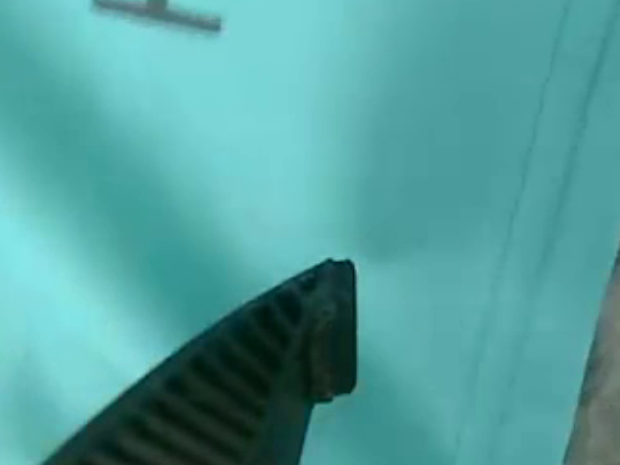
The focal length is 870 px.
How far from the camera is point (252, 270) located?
0.14 meters

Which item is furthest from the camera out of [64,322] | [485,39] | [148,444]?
[64,322]

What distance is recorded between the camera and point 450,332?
148 millimetres

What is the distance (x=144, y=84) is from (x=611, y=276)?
0.08 meters

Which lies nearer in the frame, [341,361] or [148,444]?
[148,444]

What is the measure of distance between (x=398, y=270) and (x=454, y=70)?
0.04 meters

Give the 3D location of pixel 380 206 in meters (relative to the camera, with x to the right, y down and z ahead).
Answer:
(0.011, -0.004, 0.137)

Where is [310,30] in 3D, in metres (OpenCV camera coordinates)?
(0.000, -0.029, 0.123)

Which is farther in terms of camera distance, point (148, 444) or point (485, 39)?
point (485, 39)

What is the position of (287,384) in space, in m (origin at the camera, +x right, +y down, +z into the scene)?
(-0.003, 0.018, 0.109)

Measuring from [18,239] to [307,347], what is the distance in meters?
0.05

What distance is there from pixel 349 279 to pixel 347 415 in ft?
0.12

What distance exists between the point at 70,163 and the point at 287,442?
5.5 centimetres

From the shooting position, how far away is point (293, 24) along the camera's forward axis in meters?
0.12

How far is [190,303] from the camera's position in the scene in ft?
0.47

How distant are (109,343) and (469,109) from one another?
68 millimetres

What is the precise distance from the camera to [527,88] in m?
0.12

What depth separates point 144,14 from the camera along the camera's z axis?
12.5 cm

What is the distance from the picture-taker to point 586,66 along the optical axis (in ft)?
0.40

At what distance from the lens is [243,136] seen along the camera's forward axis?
0.13 meters

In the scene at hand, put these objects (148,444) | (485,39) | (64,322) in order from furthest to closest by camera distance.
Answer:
(64,322), (485,39), (148,444)

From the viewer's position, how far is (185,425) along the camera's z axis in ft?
0.33

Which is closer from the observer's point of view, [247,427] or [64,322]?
[247,427]
